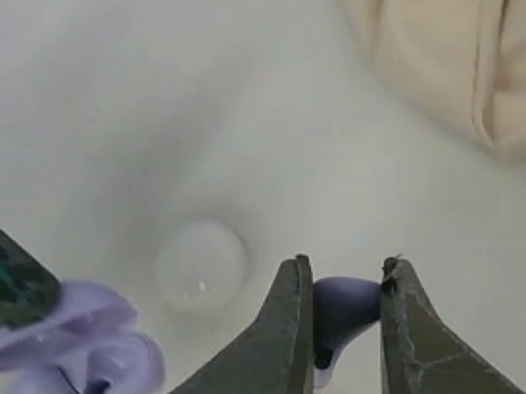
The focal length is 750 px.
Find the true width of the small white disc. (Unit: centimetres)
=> 4.9 centimeters.
